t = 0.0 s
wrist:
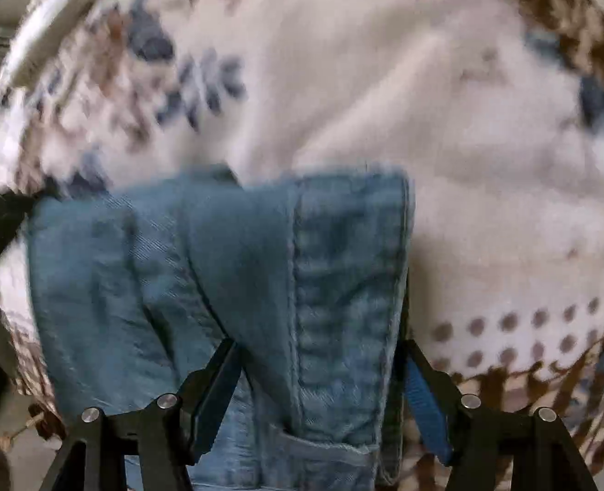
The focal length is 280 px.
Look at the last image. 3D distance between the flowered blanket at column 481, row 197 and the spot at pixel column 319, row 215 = 8.1 cm.
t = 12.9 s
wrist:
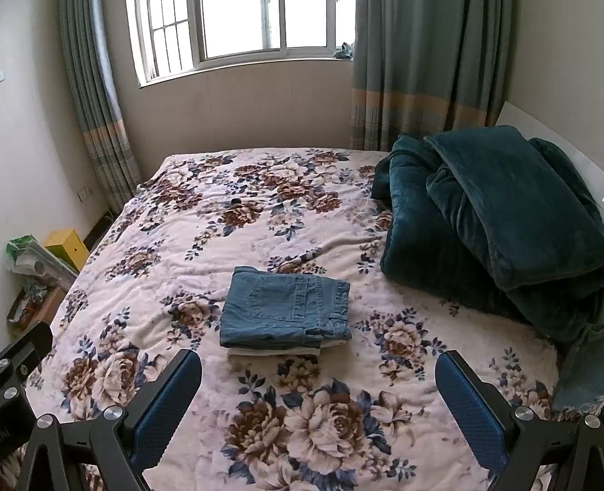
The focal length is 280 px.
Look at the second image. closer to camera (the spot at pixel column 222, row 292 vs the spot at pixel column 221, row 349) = The spot at pixel column 221, row 349.
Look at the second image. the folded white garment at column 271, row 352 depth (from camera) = 67.5 cm.
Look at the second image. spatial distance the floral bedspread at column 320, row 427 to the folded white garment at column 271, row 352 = 23.6 cm.
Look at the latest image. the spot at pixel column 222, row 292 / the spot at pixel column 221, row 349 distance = 19.3 cm.
